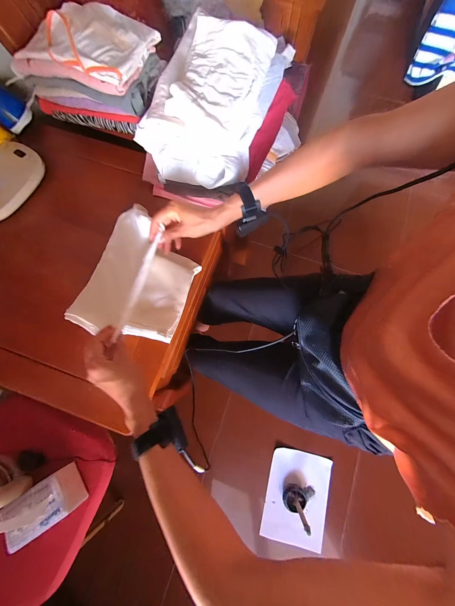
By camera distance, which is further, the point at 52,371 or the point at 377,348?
the point at 52,371

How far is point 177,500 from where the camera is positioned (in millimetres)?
263

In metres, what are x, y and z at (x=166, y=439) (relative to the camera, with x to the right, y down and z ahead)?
(-0.097, 0.219, 0.354)

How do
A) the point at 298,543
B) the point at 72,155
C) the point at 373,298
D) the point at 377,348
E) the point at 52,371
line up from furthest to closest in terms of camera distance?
1. the point at 298,543
2. the point at 72,155
3. the point at 52,371
4. the point at 373,298
5. the point at 377,348

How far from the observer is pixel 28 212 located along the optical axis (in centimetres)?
54.6

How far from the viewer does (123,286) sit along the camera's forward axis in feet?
1.59

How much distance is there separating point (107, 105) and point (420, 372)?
0.71 meters

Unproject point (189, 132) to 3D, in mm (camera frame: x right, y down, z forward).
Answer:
(-71, -322, 416)

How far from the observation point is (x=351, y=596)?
0.15 meters

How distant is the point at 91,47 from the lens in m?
0.42

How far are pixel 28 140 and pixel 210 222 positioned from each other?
0.59 m

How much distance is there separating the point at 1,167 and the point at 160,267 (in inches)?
19.11

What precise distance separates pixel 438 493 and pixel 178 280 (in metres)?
0.46

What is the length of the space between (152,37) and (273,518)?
4.887 ft

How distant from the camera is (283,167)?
368 millimetres

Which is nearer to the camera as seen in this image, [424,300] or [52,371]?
[424,300]

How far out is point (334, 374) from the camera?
0.39 meters

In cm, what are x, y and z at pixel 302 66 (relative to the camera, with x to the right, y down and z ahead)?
(28.0, -88.6, 82.7)

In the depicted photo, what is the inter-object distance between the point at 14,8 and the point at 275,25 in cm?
76.4

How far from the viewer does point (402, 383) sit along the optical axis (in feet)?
0.65

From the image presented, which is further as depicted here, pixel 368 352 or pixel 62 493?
pixel 62 493

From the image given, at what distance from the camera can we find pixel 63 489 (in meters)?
0.48

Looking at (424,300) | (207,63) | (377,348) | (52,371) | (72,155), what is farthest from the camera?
(72,155)
